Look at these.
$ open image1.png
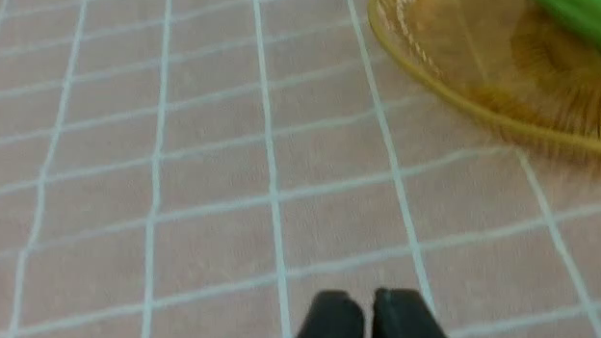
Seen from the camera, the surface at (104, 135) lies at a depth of 38.9 cm.
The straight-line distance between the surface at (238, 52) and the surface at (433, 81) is 13.1 cm.
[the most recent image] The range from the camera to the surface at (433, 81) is 31.7 cm.
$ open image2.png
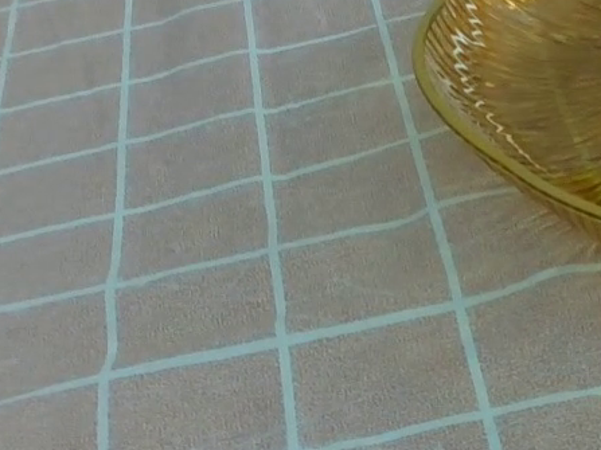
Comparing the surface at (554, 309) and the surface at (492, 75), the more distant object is the surface at (492, 75).
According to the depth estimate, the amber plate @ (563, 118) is 36.7 cm from the camera.
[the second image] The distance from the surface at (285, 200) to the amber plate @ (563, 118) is 8.8 cm.
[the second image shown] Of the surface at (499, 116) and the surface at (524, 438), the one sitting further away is the surface at (499, 116).
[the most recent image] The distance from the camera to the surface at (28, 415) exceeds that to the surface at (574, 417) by 4.5 cm.
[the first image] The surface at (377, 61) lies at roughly 38.9 cm from the camera.
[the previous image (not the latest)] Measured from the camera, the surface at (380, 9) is 36.2 cm away.
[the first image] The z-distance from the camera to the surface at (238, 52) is 41.9 cm.
